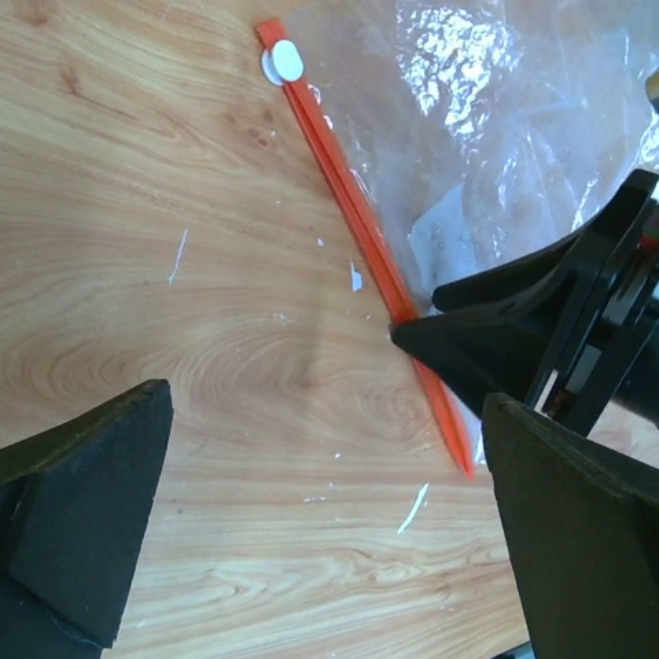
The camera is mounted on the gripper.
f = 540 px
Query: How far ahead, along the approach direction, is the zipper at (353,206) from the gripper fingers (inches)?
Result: 5.1 inches.
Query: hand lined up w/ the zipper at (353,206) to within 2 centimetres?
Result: No.
